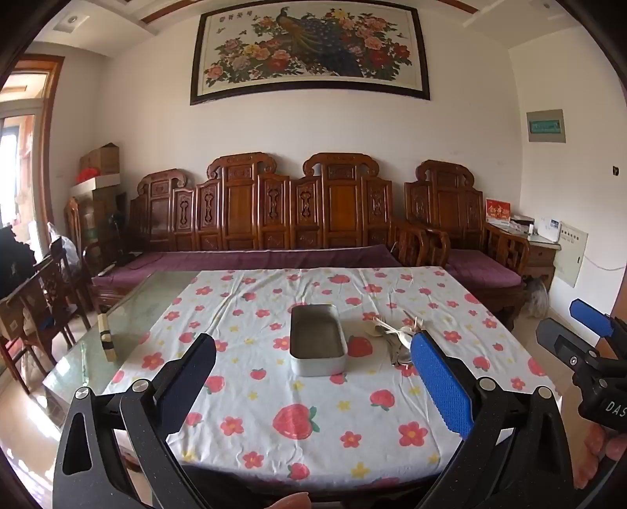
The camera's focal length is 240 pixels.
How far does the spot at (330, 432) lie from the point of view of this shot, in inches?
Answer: Roughly 13.5 in
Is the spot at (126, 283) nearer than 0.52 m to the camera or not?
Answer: No
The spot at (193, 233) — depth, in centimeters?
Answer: Roughly 162.2 cm
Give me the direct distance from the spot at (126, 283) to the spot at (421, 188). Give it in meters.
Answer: Roughly 2.057 m
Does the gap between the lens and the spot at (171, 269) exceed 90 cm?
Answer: Yes
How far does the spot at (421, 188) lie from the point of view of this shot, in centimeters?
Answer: Roughly 154.4 cm
